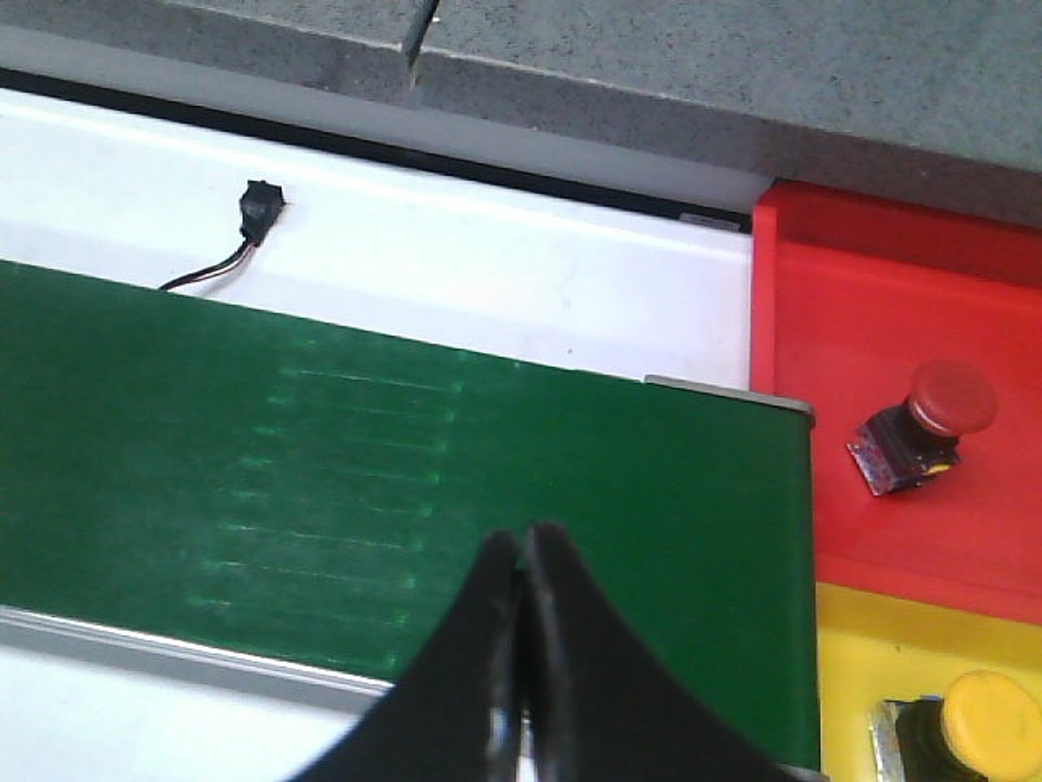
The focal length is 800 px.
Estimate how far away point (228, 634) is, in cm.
29.2
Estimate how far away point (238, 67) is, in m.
0.472
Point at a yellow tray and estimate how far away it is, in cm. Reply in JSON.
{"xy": [884, 647], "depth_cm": 37.8}
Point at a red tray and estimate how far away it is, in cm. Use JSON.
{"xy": [870, 285], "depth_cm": 50.2}
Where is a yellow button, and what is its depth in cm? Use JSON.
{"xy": [989, 717], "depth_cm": 29.2}
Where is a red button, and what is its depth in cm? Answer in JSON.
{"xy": [953, 403], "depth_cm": 36.6}
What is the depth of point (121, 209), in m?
0.484
